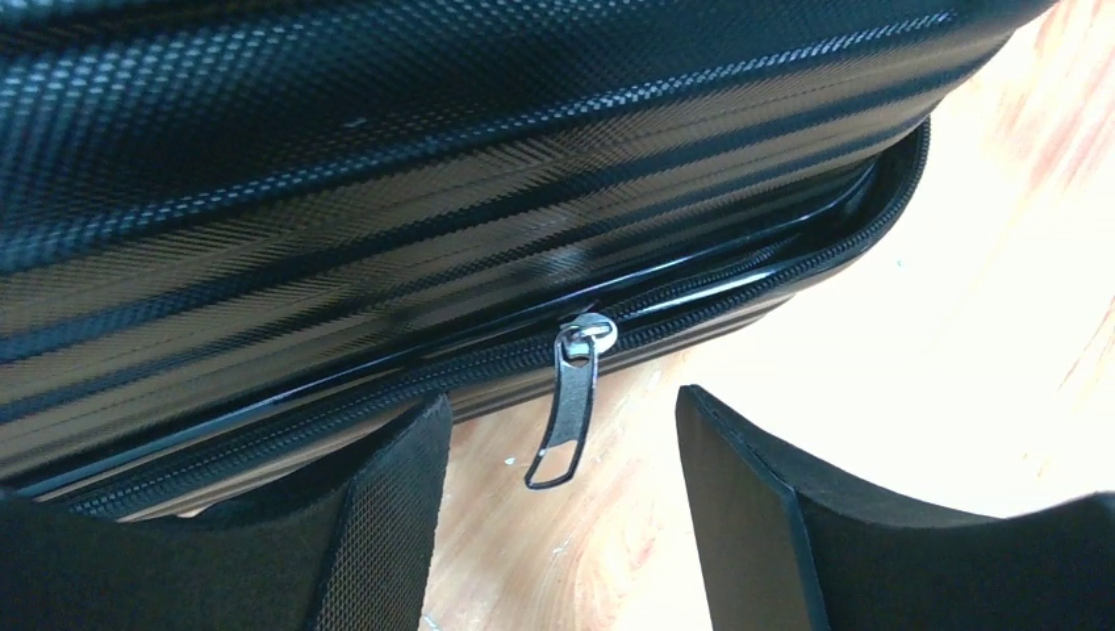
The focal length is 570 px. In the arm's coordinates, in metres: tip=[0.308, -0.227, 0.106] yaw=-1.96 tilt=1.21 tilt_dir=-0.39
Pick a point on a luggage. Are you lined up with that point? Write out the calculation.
Luggage: pixel (366, 207)
Where the gripper would land, going straight down: (564, 394)
Offset right in the image ≈ -0.027 m
Offset up in the image ≈ 0.008 m
Image right, in the arm's axes = (cos(yaw), sin(yaw)) = (cos(-1.96), sin(-1.96)) = (-0.379, -0.925)
Image up, in the arm's axes = (-sin(yaw), cos(yaw)) = (0.925, -0.379)
Move = offset right × image right + offset up × image up = -0.027 × (-0.379, -0.925) + 0.008 × (0.925, -0.379) = (0.018, 0.022) m
Target = tip + move = (0.308, -0.227) + (0.018, 0.022) = (0.326, -0.205) m
Length of the move = √(0.018² + 0.022²) = 0.028 m
Lined up (within 0.02 m)? 0.028 ≥ 0.02, so no
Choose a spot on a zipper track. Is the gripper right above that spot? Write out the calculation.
Zipper track: pixel (165, 479)
Where the gripper would land, going straight down: (564, 394)
Offset right in the image ≈ -0.098 m
Offset up in the image ≈ -0.024 m
Image right, in the arm's axes = (cos(yaw), sin(yaw)) = (cos(-1.96), sin(-1.96)) = (-0.379, -0.925)
Image up, in the arm's axes = (-sin(yaw), cos(yaw)) = (0.925, -0.379)
Move = offset right × image right + offset up × image up = -0.098 × (-0.379, -0.925) + (-0.024) × (0.925, -0.379) = (0.015, 0.100) m
Target = tip + move = (0.308, -0.227) + (0.015, 0.100) = (0.323, -0.127) m
Length of the move = √(0.015² + 0.100²) = 0.101 m
Lined up (within 0.02 m)? 0.101 ≥ 0.02, so no
